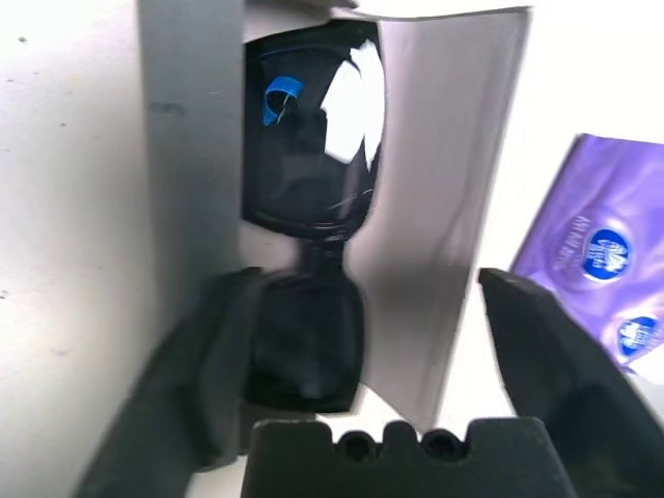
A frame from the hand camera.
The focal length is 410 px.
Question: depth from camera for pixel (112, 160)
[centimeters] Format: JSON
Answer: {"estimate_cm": 11.2}

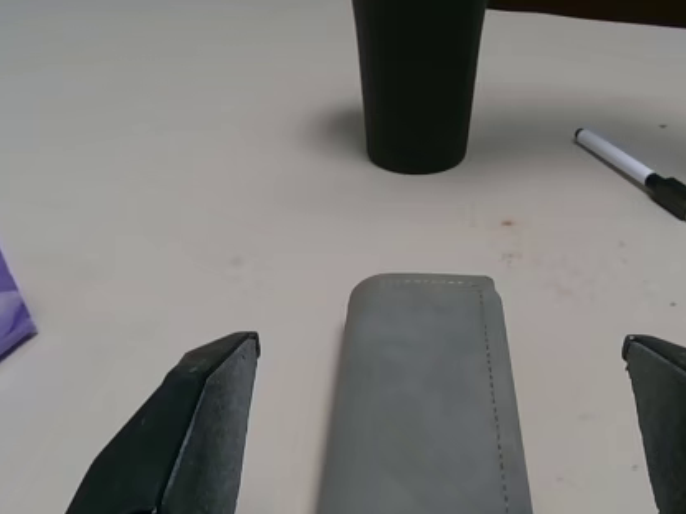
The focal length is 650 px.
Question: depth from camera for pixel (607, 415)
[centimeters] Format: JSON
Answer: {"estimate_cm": 21.4}

